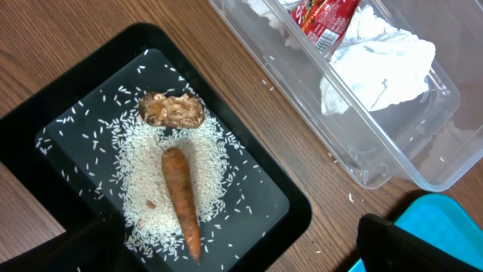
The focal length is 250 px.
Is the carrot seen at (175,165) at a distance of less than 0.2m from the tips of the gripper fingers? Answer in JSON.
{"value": true}
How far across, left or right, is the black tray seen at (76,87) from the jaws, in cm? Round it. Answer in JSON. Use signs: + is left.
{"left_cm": 17}
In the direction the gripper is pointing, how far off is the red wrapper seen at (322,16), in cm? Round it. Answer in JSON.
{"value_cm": 24}
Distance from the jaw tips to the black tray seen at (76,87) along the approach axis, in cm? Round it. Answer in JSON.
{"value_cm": 17}
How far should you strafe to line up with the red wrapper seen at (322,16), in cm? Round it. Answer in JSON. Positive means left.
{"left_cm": -9}
